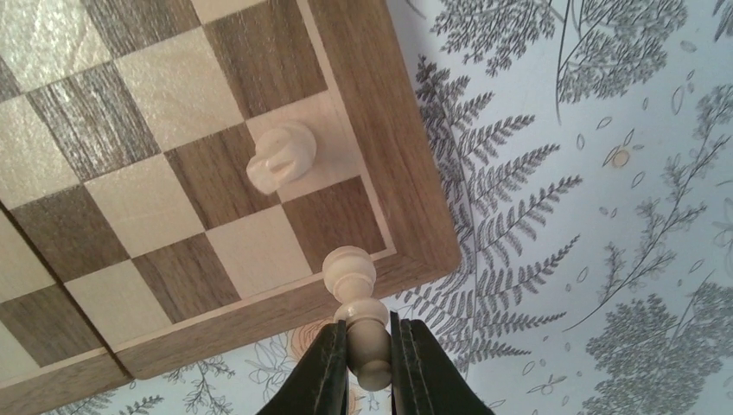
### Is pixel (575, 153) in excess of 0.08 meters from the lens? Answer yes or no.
Yes

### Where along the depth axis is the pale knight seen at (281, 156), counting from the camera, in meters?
~0.090 meters

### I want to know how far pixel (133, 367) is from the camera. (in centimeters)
~15.0 centimeters

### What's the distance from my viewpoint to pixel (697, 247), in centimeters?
~18.1 centimeters

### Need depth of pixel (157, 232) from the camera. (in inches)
~5.2 inches

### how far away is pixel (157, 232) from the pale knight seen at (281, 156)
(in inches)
~2.8 inches

